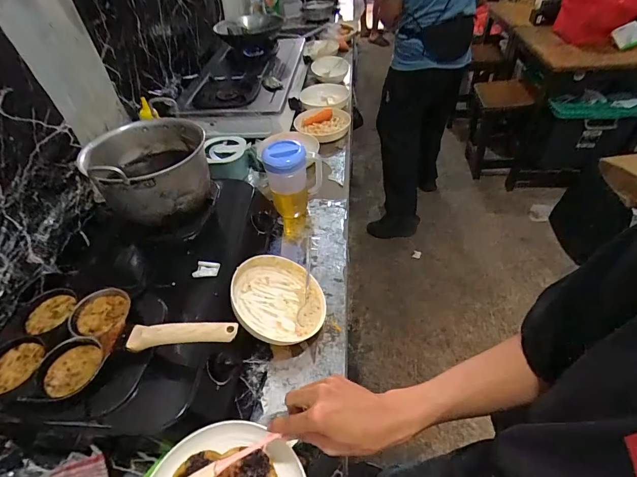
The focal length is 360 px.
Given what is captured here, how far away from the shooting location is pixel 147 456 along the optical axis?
568mm

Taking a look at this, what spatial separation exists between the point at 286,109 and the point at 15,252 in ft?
2.641

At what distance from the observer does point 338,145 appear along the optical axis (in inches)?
44.70

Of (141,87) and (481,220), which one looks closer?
(141,87)

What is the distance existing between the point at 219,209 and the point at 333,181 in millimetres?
321

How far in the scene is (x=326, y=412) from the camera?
0.369 meters

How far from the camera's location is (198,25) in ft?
4.145

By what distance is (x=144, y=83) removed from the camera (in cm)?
101.8

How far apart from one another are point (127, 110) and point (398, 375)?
4.226ft

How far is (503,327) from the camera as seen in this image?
4.915 feet

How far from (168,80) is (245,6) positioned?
2.429ft

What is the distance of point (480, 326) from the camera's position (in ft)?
5.015

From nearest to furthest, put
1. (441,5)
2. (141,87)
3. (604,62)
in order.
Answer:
(141,87) → (441,5) → (604,62)

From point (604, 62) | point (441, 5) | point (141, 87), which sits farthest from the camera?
point (604, 62)

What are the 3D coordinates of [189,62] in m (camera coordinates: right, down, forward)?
(-0.444, -0.608, 1.246)

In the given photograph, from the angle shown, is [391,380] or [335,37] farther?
[335,37]

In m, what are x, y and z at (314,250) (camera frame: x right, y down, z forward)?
(-0.010, 0.028, 0.843)

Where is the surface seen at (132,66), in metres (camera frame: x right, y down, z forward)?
(-0.496, -0.460, 0.967)

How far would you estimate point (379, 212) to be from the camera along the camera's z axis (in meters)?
2.190

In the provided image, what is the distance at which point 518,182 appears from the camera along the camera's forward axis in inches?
77.28

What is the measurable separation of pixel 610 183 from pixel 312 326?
1393mm

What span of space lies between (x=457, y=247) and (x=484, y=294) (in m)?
0.265

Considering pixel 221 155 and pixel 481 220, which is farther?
pixel 481 220
